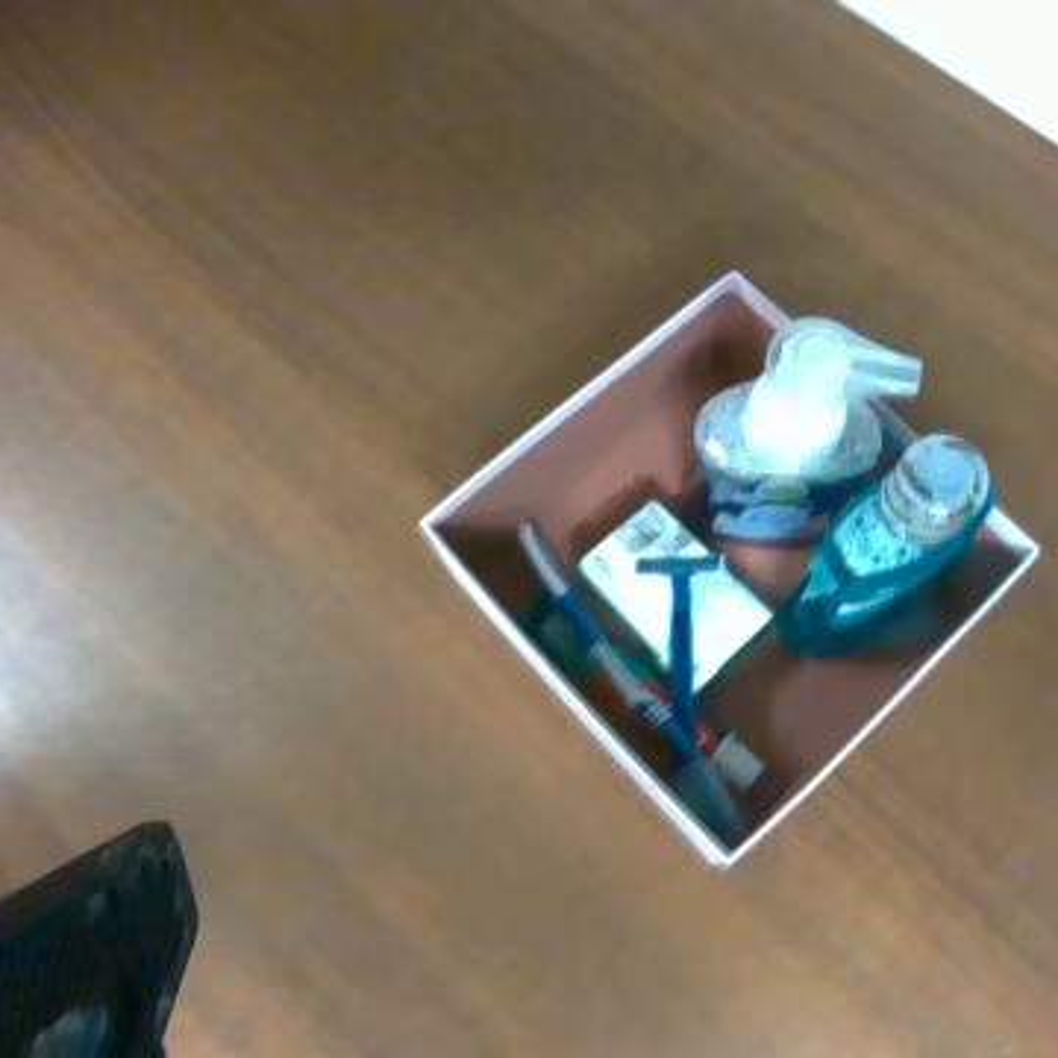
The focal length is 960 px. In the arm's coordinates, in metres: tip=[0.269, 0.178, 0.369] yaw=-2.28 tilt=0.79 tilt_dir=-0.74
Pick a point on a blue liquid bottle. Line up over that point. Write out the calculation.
Blue liquid bottle: pixel (903, 530)
Spot straight below the gripper: (629, 879)
Offset right in the picture ≈ 0.099 m
Offset up in the picture ≈ 0.124 m
Picture right, in the arm's axes = (cos(yaw), sin(yaw)) = (cos(-2.28), sin(-2.28)) = (-0.651, -0.759)
Picture up, in the arm's axes = (-sin(yaw), cos(yaw)) = (0.759, -0.651)
Move = offset right × picture right + offset up × picture up = 0.099 × (-0.651, -0.759) + 0.124 × (0.759, -0.651) = (0.030, -0.156) m
New position = tip + move = (0.269, 0.178) + (0.030, -0.156) = (0.299, 0.022) m
Length of the move = √(0.030² + (-0.156)²) = 0.159 m
Lined up before the move (within 0.02 m)? 0.159 ≥ 0.02, so no
